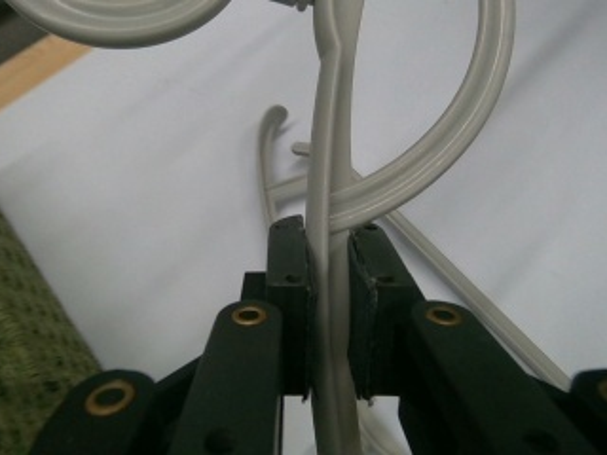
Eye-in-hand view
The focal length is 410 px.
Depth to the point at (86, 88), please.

35.9 centimetres

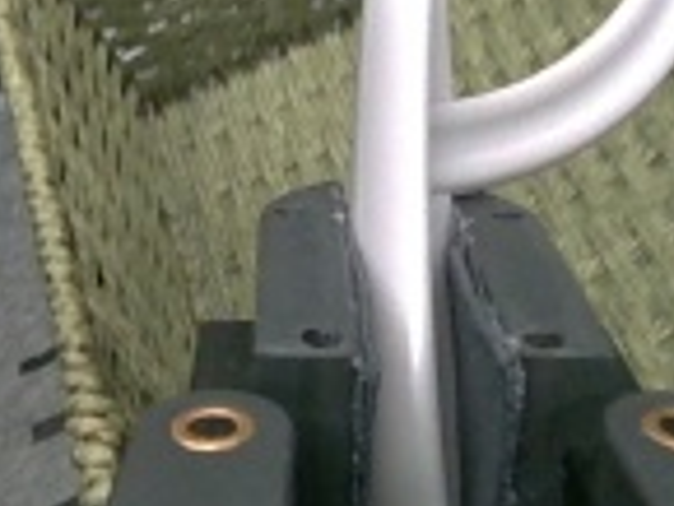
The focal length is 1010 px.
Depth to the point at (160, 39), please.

33.7 centimetres

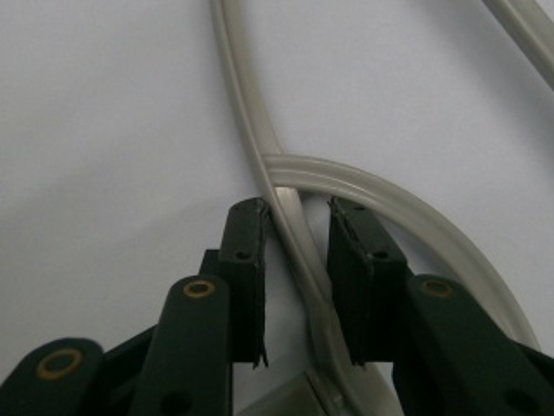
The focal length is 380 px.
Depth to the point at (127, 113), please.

11.7 centimetres

